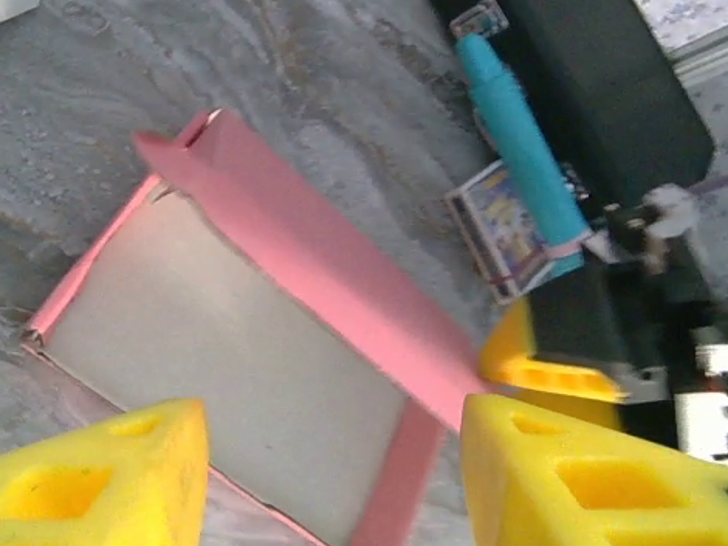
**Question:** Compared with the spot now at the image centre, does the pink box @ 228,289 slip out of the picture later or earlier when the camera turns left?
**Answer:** later

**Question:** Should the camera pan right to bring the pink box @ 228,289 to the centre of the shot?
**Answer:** no

